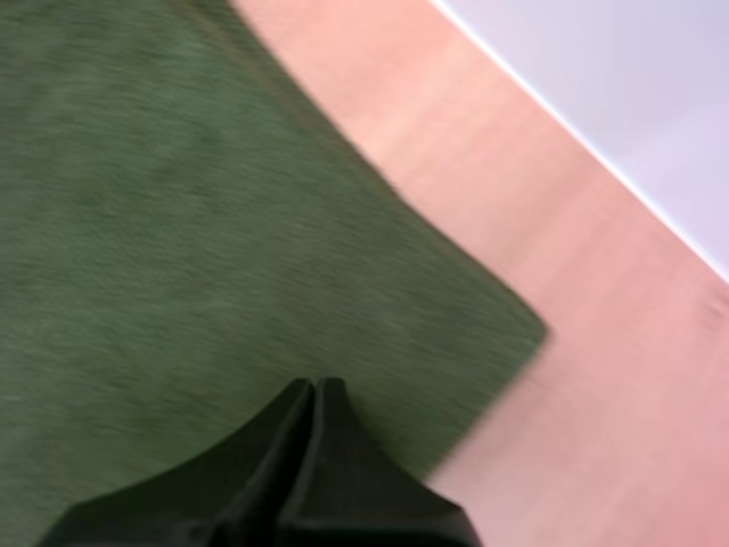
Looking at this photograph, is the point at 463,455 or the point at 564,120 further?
the point at 564,120

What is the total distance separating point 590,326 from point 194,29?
0.165m

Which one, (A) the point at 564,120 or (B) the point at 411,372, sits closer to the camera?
(B) the point at 411,372

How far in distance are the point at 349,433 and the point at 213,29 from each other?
137mm

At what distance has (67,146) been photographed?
0.136m

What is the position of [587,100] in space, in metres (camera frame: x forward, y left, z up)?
(0.148, -0.074, 0.060)

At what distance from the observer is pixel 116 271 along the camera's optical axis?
4.99 inches

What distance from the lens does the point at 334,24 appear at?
156 mm

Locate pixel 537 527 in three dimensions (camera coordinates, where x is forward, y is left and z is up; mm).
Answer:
(134, -52, -77)

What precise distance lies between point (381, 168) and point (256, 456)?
104 millimetres

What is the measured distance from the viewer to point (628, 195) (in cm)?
15.7

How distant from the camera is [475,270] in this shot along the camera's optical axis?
14.3cm

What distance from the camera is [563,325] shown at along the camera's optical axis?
0.147 metres

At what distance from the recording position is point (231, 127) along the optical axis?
5.55 inches

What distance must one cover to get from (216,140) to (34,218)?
0.193 ft

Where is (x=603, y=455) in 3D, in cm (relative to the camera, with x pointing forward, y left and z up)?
(14.1, -7.5, -5.7)

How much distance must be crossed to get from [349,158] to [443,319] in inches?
2.38

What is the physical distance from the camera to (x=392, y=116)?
15.3 cm

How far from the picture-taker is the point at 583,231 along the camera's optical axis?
0.153 metres

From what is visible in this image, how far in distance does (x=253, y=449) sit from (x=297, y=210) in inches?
3.25
